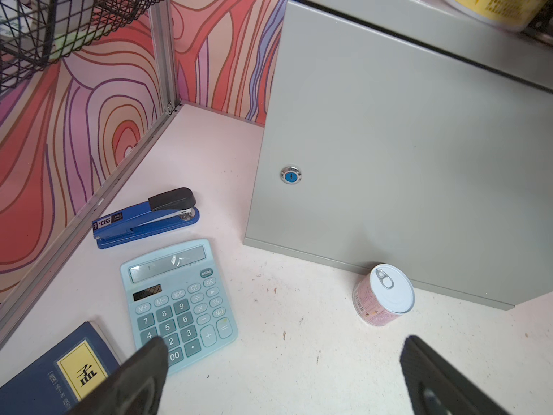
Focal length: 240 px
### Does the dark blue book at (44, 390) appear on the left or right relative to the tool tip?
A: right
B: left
B

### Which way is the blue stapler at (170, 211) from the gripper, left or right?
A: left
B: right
A

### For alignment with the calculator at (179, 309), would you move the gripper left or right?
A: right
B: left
B

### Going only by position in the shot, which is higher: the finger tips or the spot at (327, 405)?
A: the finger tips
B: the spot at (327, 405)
A

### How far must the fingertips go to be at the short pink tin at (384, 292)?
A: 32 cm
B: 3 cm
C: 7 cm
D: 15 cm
A

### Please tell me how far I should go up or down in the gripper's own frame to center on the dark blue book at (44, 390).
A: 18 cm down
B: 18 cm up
A

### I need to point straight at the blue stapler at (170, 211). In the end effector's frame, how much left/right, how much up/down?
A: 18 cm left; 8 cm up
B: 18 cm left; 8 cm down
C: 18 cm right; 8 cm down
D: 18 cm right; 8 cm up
B

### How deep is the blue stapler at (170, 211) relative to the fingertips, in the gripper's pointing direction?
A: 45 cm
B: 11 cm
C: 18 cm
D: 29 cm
D

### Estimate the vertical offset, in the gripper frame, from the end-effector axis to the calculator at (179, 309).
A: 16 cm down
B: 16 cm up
A

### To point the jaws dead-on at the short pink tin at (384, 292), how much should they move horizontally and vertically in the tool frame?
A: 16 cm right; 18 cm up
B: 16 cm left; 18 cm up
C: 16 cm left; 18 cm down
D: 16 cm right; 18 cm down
D

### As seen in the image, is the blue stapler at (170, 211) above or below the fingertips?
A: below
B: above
B

